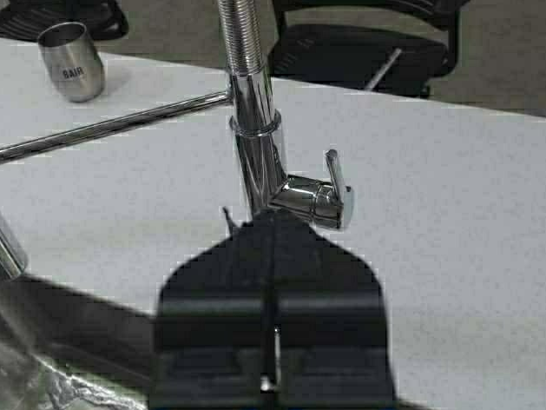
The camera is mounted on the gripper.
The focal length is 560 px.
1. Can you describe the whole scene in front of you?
A shiny chrome faucet with a side lever stands in front of a pale countertop, with part of a shiny metal basin at the lower left. A metal cup sits on the counter at the upper left, and dark chairs stand on the floor beyond it. My black gripper reaches in from the bottom of the view.
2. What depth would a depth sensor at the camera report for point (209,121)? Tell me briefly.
Roughly 87.4 cm.
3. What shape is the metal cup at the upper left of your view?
Rounded, with an open top
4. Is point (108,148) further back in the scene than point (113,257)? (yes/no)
Yes
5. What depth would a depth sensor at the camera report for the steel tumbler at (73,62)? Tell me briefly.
88.4 cm.
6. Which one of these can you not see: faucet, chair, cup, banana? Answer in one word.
Banana
